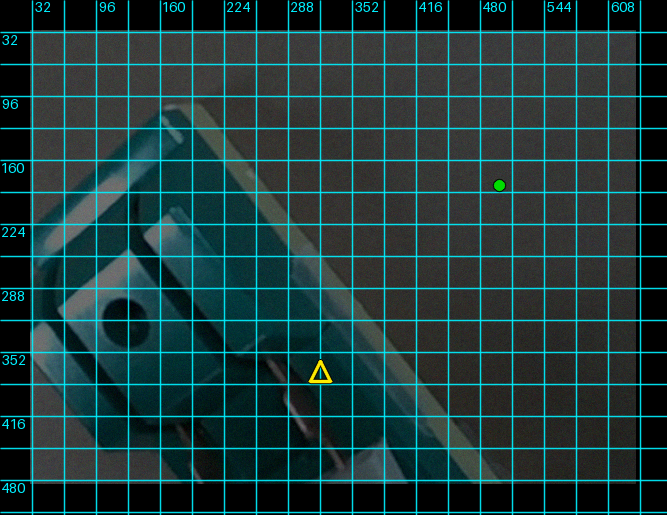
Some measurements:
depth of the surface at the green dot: 6.6 inches.
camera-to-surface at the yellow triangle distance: 5.9 inches.
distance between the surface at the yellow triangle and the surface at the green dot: 2.1 inches.
